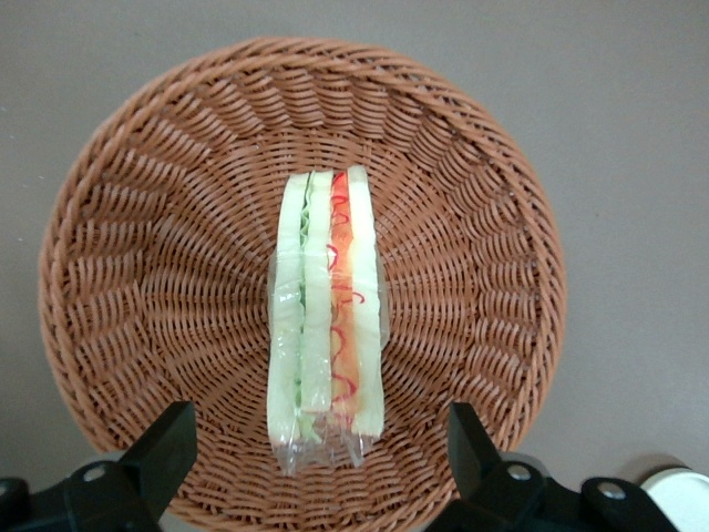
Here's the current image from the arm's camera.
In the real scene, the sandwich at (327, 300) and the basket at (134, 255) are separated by 15cm, point to point.
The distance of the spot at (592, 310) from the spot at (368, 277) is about 20cm.
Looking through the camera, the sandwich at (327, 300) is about 19cm away.
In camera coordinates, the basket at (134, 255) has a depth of 27cm.
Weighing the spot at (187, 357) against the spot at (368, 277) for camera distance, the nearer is the spot at (368, 277).
